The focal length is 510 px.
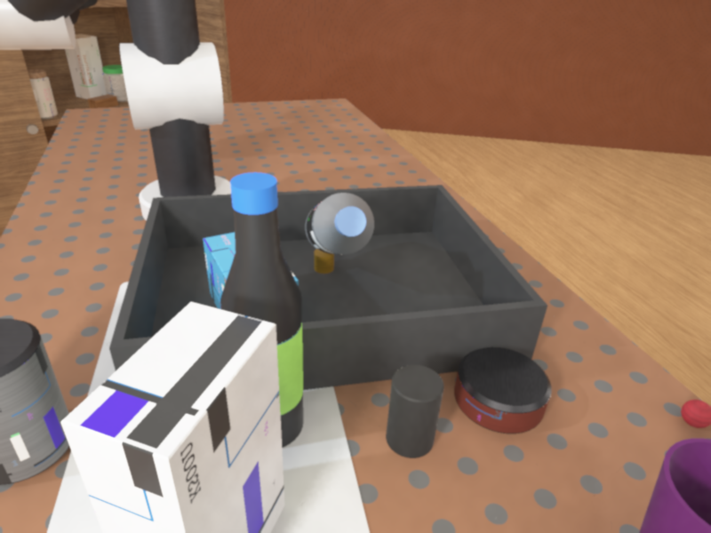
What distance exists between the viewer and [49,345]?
0.534 m

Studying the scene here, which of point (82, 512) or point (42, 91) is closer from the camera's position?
point (82, 512)

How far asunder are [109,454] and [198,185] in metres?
0.576

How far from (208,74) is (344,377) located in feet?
1.451

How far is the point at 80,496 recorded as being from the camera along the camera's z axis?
39.1 centimetres

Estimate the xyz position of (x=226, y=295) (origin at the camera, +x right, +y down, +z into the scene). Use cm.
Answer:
(-9.3, 2.1, 36.8)

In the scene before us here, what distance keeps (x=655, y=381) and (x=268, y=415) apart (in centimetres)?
41.8

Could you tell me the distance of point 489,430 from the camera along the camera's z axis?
1.520ft

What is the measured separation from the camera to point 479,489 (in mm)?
412

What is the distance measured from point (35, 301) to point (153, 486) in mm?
462

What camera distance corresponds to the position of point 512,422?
0.448 m

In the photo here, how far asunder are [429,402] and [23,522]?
0.311 metres

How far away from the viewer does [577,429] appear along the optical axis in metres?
0.469

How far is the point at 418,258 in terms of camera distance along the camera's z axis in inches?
27.91

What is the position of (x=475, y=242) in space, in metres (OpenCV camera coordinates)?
(0.147, -0.030, 0.631)

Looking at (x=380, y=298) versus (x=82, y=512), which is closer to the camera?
(x=82, y=512)

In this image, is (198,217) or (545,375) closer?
(545,375)

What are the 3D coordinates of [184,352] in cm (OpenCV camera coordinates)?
(-9.1, 4.6, 27.4)

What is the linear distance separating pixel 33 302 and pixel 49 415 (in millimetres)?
254

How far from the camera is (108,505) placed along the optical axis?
0.259m

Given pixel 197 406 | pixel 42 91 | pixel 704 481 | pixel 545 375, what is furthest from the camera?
pixel 42 91

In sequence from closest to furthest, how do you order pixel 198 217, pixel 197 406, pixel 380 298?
pixel 197 406
pixel 380 298
pixel 198 217

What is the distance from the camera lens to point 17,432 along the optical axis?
0.374 metres
